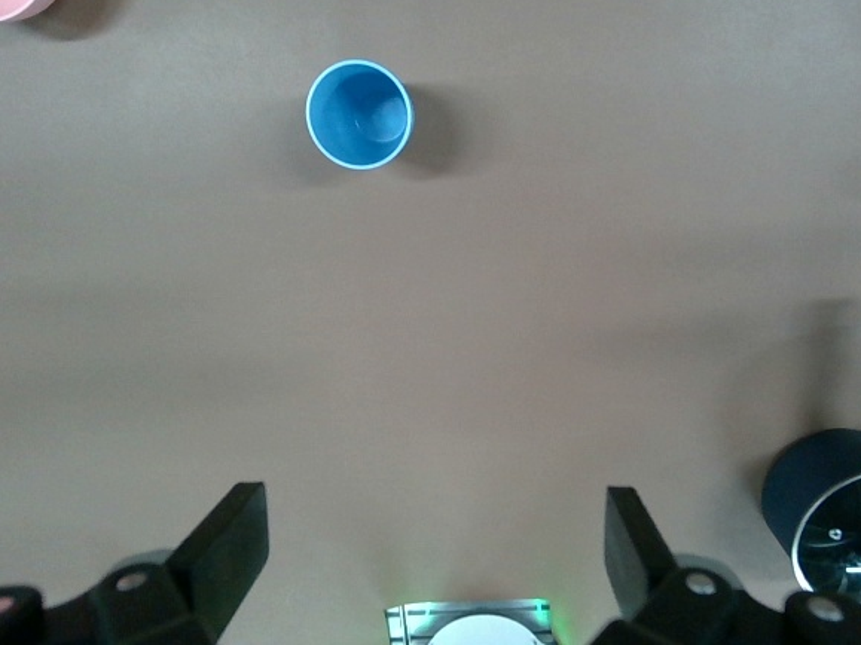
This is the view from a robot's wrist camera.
[INFO] depth at the bright cup at x=359, y=110 (cm): 52.4
[INFO] the bright cup at x=359, y=110 lateral offset from the gripper axis (cm; count right as positive): -9.6
[INFO] Image up/down needed from the gripper's centerline for the bright cup at x=359, y=110: up
